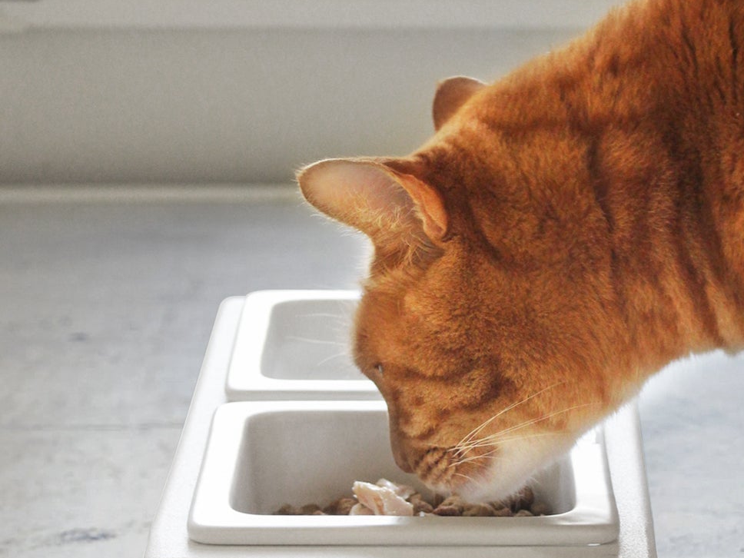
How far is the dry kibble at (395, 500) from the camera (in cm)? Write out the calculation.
Edges: (283, 505), (543, 505)
Physical span ≈ 8.9 cm
Span in the image = 543 − 283 = 260 px
Focal length ≈ 3090 px
Depth = focal length × physical span ÷ span in the image = 3090 × 8.9 ÷ 260 = 105.8 cm
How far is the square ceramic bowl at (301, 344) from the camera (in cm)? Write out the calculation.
Edges: (225, 388), (376, 388)
Physical span ≈ 5.7 cm
Span in the image = 376 − 225 = 151 px
Depth = focal length × physical span ÷ span in the image = 3090 × 5.7 ÷ 151 = 116.6 cm
